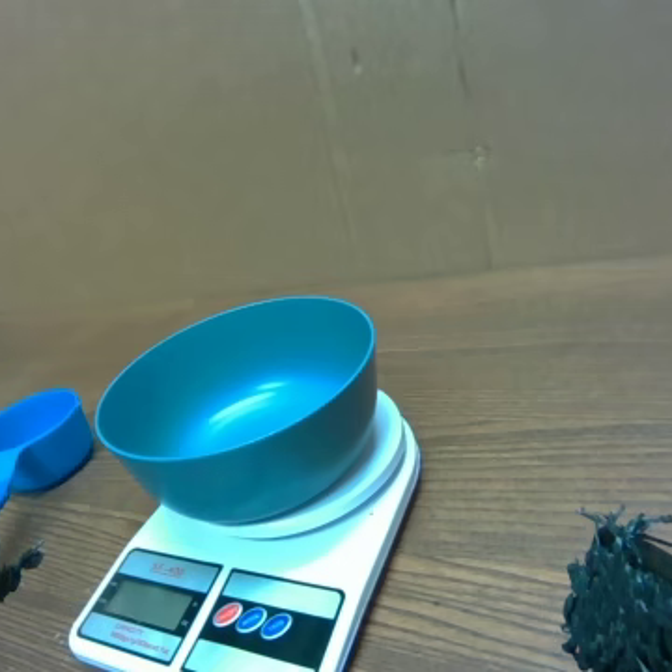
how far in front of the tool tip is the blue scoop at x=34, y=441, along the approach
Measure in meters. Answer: Roughly 0.312 m.
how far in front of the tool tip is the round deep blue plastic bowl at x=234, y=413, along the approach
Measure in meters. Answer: Roughly 0.287 m.
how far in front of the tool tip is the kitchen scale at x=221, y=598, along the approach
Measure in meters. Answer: Roughly 0.154 m.
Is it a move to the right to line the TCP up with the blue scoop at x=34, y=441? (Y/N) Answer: N
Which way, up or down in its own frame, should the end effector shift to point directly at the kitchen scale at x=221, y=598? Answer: Shift down.
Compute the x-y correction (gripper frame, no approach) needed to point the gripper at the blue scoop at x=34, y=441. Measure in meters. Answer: Go 0.200 m left and 0.195 m down.
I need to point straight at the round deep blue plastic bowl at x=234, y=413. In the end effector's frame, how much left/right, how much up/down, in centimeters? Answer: You'd move 4.3 cm left and 15.4 cm down.
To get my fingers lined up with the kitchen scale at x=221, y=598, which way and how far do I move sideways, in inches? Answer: 1.5 in left, approximately.
